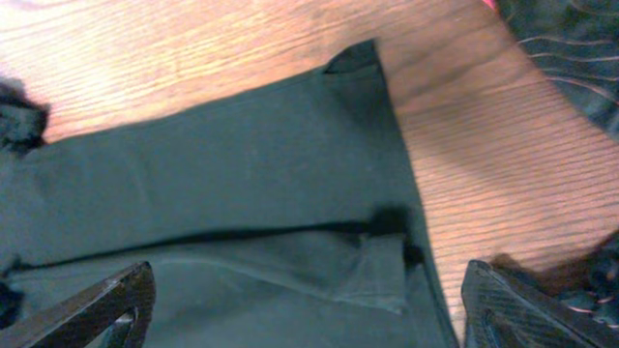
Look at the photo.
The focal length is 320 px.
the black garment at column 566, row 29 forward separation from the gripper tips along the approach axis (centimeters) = 15.0
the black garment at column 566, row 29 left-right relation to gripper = right
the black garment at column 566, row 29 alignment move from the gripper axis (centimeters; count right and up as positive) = (16.6, 7.2)
